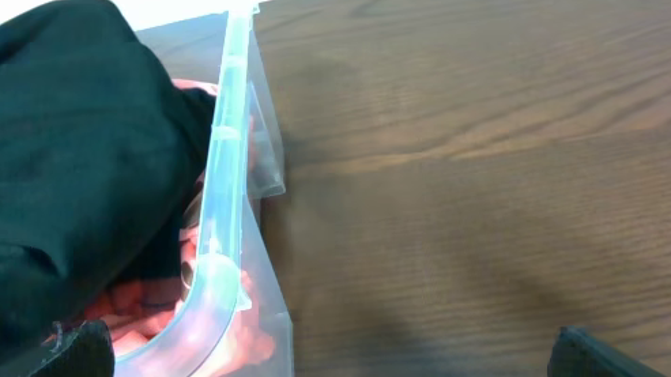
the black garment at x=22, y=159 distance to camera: 16.8 centimetres.
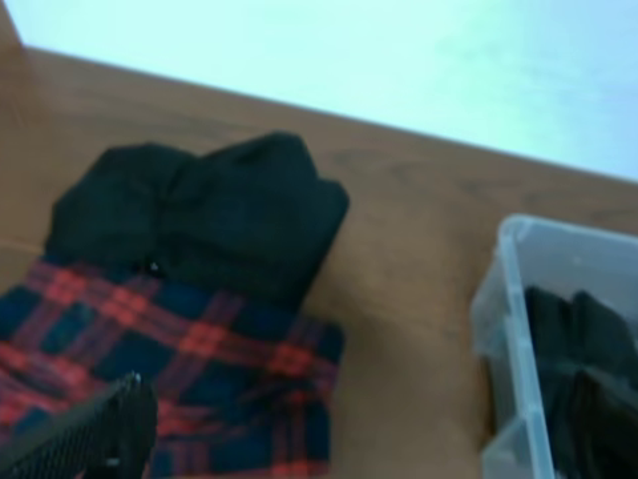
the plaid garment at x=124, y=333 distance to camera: 39.8 centimetres.
